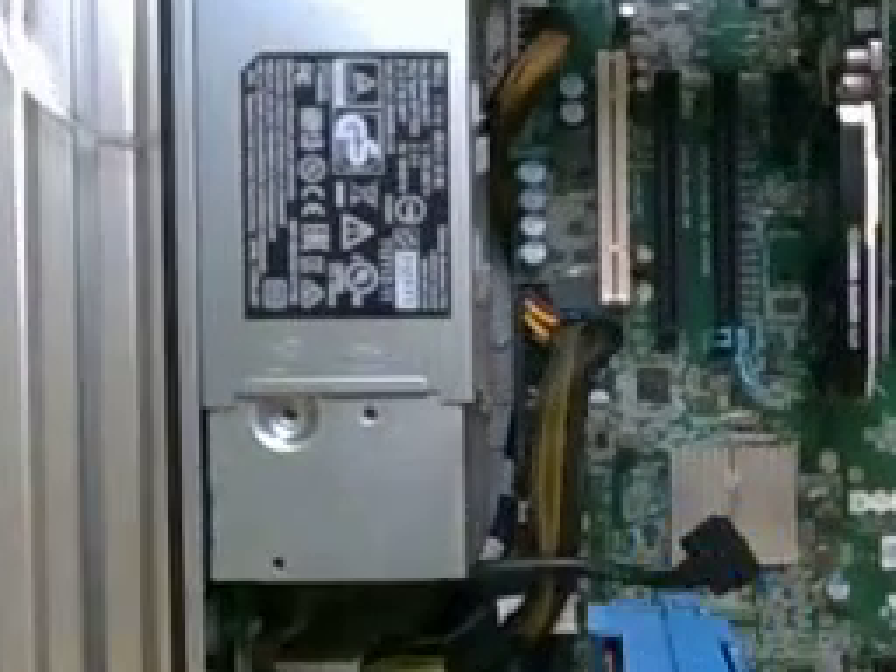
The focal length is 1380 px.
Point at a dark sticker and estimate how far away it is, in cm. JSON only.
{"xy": [344, 152], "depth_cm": 33.5}
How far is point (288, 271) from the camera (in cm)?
33.6
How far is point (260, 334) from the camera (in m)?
0.34
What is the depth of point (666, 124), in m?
0.48
